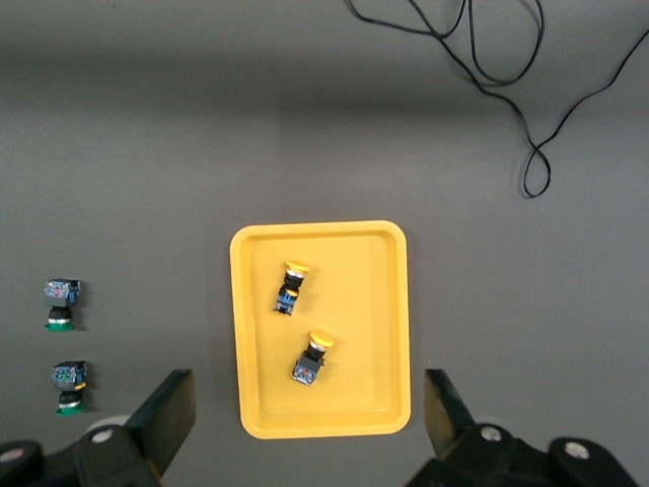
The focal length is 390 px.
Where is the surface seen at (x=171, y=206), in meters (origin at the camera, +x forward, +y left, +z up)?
(0.620, 0.246, 0.061)

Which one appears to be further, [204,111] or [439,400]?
[204,111]

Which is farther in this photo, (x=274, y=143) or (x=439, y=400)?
(x=274, y=143)

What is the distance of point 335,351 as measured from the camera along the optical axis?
2.074ft

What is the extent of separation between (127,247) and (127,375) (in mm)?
212

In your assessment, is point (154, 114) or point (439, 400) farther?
point (154, 114)

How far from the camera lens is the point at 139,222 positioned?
2.041 ft

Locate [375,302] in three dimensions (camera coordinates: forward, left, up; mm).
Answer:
(627, -77, -92)

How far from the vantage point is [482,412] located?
0.642 metres

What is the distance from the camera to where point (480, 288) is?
62.8 centimetres

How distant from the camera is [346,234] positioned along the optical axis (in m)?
0.616

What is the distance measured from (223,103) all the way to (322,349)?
0.410 m

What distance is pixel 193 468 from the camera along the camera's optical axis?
0.650 m

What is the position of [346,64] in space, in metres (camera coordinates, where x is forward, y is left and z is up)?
(0.605, -0.029, 0.279)

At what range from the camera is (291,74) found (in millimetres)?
606

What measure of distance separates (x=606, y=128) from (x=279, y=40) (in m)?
0.530

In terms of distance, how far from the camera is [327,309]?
627 millimetres

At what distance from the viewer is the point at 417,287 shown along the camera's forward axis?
24.72 inches

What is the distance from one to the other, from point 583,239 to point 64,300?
82.6 centimetres

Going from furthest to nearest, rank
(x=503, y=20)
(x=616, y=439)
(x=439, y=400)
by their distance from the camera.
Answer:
(x=616, y=439)
(x=503, y=20)
(x=439, y=400)

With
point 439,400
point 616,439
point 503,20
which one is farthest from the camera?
point 616,439

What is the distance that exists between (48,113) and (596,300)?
0.924 m

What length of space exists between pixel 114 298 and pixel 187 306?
4.71 inches
